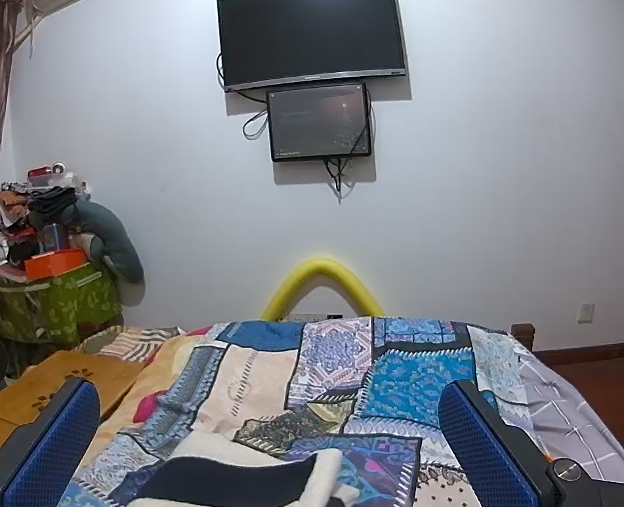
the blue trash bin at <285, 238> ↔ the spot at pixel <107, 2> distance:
Blue trash bin not found.
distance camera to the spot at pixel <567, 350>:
1.65 m.
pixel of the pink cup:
No pink cup visible.
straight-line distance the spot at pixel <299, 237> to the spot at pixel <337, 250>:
0.17 m.
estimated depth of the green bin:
1.43 m.
